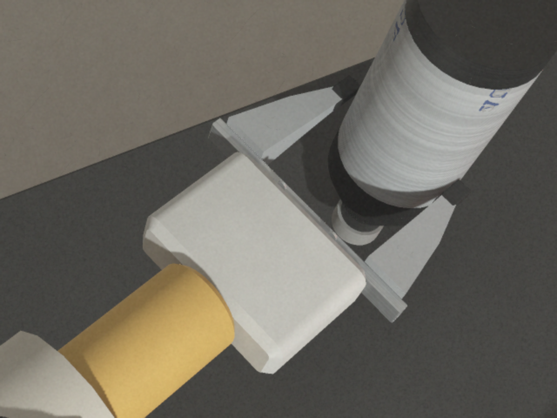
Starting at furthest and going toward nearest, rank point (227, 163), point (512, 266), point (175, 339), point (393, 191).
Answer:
point (512, 266) > point (393, 191) > point (227, 163) > point (175, 339)

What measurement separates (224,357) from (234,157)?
0.606 feet

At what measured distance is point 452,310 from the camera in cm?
65.4

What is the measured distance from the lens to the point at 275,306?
0.476 metres

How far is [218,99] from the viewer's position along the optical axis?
1510 millimetres

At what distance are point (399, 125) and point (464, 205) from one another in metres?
0.180

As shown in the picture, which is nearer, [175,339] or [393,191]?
[175,339]

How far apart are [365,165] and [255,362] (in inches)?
4.76

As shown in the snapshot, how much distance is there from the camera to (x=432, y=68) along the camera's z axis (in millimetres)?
466

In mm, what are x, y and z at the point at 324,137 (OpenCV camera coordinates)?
(29, -46, 689)

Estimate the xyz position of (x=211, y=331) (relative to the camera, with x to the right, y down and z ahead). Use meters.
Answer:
(-0.029, 0.052, 0.462)

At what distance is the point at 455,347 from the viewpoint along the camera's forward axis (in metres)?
0.648

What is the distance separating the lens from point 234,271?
479mm

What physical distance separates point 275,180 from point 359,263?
0.056m

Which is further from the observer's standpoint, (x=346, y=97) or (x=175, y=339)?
(x=346, y=97)

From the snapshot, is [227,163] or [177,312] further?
[227,163]

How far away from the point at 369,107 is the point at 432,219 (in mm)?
63

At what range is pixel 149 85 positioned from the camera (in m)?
1.521

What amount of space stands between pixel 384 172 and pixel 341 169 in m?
0.035

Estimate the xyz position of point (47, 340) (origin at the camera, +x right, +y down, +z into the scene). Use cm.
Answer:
(-14.1, 8.0, 66.2)

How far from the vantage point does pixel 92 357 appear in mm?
439

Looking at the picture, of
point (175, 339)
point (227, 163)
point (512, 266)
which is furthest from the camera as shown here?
point (512, 266)

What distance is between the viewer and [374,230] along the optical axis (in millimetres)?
631
